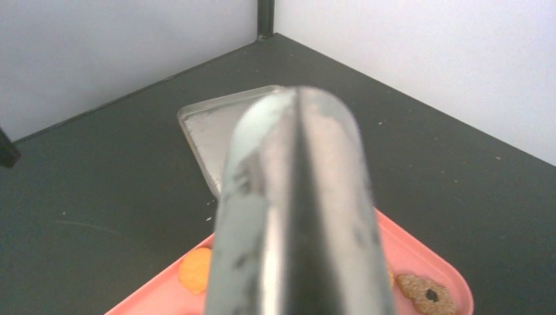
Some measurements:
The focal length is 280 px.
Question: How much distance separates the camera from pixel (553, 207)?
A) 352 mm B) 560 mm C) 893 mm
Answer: A) 352 mm

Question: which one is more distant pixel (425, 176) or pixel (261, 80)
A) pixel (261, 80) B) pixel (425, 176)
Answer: A) pixel (261, 80)

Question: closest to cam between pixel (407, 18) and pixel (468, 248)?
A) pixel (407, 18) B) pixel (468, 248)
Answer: B) pixel (468, 248)

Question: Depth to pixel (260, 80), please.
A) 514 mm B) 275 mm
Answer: A) 514 mm

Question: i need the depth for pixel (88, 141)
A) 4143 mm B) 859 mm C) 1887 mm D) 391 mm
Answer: D) 391 mm

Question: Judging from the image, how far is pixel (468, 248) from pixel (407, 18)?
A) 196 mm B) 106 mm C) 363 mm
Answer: C) 363 mm

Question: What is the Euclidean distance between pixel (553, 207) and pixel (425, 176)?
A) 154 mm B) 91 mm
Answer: A) 154 mm

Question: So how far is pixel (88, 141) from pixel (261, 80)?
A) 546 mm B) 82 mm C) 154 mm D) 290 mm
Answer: D) 290 mm

